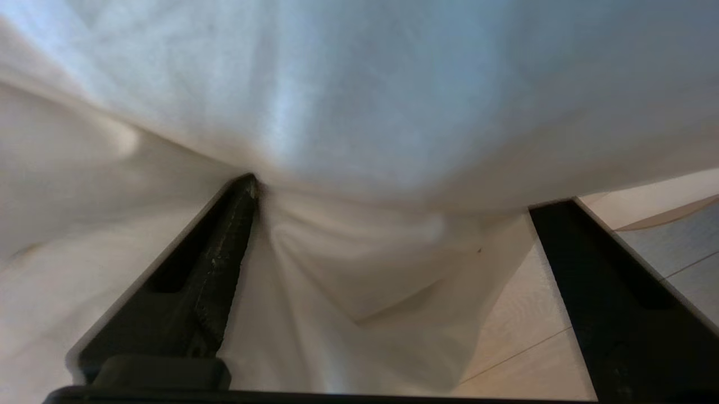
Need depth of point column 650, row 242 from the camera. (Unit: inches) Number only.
18.1
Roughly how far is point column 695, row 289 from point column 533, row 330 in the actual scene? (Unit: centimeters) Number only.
22.0
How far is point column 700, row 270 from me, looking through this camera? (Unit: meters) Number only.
0.435
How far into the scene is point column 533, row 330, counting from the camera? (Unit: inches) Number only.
23.4
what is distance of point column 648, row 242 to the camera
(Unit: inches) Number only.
18.1
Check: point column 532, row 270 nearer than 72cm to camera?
yes
